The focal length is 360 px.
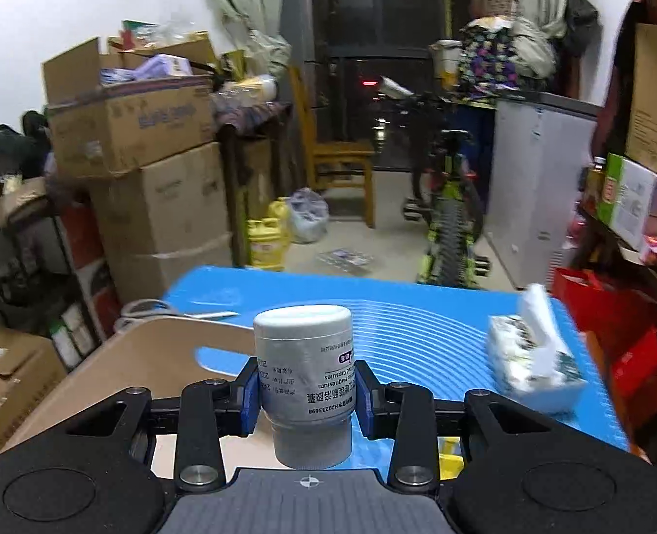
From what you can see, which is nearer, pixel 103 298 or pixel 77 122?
pixel 77 122

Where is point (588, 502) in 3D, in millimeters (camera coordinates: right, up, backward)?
(44, -38, -40)

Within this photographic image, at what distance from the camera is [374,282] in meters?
0.617

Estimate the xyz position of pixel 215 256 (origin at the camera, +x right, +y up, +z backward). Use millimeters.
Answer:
(-394, 38, -1232)

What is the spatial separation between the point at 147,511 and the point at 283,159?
195.9 centimetres

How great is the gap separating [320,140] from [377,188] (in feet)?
1.804

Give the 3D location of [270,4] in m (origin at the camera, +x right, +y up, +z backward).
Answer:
(-0.288, 1.424, -1.587)

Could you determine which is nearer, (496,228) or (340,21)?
(496,228)

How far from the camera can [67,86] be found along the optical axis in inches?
26.36

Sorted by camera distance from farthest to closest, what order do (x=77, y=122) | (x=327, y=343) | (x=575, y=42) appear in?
(x=575, y=42) → (x=77, y=122) → (x=327, y=343)

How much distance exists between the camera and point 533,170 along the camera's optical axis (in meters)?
1.246

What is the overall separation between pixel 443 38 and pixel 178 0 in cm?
204.9

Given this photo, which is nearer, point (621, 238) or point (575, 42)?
point (621, 238)

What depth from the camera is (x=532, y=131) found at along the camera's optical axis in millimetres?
1220

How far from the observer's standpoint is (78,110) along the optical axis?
2.281 feet

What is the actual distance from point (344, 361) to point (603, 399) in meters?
0.439

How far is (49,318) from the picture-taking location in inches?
33.81

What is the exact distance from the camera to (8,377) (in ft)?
2.108

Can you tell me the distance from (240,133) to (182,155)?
10.46 inches

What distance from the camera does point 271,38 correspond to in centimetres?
159.6

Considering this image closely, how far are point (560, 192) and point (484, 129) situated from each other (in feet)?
2.670

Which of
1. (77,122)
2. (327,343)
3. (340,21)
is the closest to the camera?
(327,343)

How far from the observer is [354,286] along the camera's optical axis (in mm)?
605
